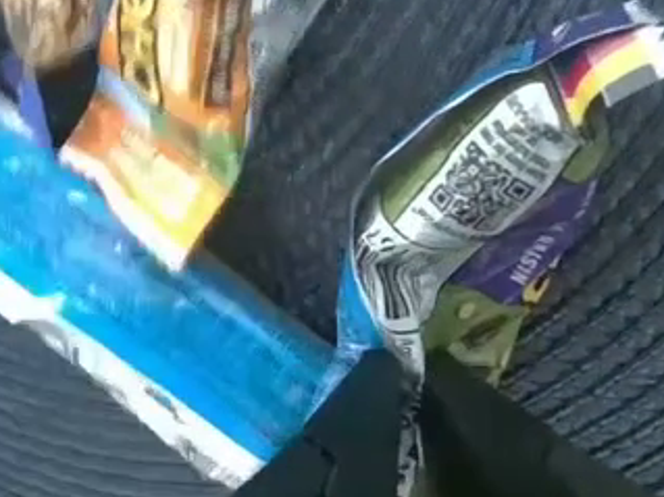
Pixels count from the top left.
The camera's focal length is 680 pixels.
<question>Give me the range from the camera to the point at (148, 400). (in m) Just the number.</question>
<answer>0.122</answer>
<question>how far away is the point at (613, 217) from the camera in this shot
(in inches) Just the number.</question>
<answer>4.2</answer>
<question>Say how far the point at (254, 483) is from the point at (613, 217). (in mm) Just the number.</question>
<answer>72</answer>
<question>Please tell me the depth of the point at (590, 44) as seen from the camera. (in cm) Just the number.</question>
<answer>8.2</answer>
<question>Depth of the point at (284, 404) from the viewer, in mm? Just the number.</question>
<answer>119</answer>
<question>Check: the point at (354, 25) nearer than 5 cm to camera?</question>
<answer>No.</answer>
